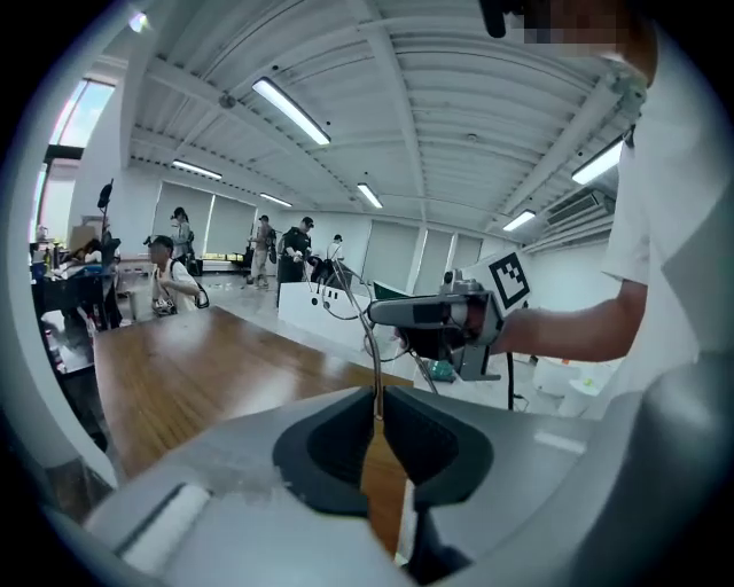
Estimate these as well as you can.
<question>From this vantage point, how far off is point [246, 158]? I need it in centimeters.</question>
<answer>That's 252.5 cm.</answer>
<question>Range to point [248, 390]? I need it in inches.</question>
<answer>13.4 in from the camera.</answer>
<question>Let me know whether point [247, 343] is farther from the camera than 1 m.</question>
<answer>no</answer>
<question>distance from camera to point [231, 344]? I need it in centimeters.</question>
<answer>I'd say 48.7 cm.</answer>
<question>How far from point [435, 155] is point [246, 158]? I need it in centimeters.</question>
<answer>Around 365.0 cm, point to point.</answer>
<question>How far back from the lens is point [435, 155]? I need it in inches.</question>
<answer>About 81.0 in.</answer>
